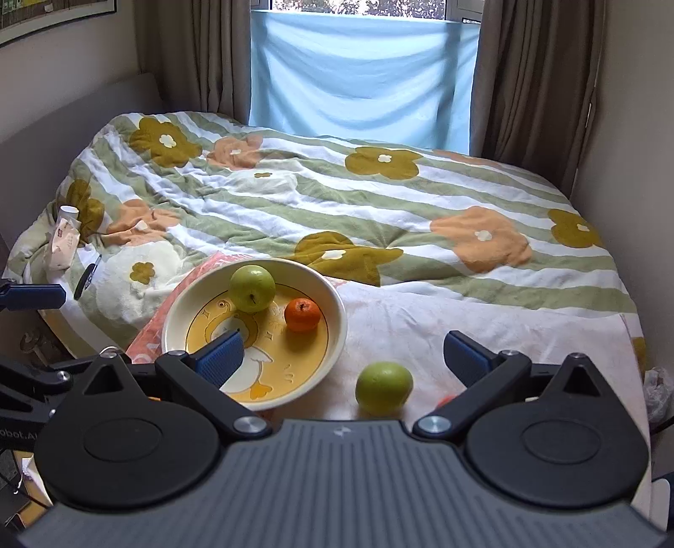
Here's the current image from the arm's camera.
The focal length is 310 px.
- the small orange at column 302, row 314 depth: 32.5cm
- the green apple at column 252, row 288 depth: 33.2cm
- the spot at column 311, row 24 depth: 119.0cm
